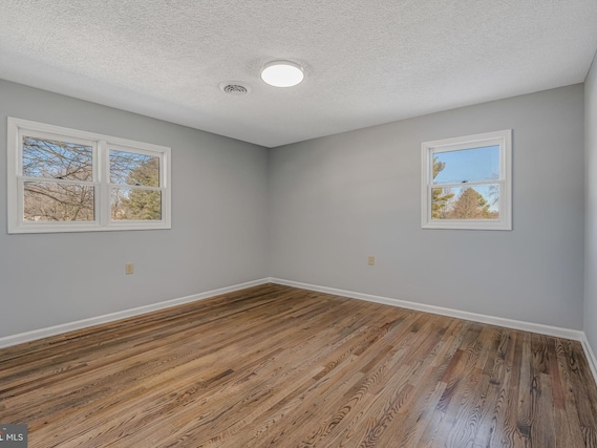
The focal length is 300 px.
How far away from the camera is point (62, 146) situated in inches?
119

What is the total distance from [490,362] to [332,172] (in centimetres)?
302

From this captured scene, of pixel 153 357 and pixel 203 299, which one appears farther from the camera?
pixel 203 299

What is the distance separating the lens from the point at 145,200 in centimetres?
369

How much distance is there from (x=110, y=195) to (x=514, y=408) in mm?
4030

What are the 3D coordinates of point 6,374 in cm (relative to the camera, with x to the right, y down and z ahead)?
(-217, 112, 217)

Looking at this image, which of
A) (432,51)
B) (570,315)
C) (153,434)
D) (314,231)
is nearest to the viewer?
(153,434)

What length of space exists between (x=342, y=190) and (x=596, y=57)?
9.09ft

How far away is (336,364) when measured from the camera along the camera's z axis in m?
2.41

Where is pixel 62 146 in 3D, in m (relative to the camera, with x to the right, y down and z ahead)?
(-2.44, -0.80, 3.02)

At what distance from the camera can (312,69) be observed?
252 cm

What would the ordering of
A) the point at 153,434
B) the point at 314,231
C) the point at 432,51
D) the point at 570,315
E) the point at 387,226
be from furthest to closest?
1. the point at 314,231
2. the point at 387,226
3. the point at 570,315
4. the point at 432,51
5. the point at 153,434

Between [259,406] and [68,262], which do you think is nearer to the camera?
[259,406]

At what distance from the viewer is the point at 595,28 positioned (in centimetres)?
204

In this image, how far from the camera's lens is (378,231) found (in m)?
4.11

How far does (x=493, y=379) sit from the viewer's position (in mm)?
2204

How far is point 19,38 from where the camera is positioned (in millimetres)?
2029

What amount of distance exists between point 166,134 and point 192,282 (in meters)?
2.01

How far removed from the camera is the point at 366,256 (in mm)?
4216

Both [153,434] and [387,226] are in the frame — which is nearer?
[153,434]

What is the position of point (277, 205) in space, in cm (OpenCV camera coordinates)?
(-38, -33, 525)

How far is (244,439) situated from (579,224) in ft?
11.0

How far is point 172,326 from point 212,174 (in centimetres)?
220
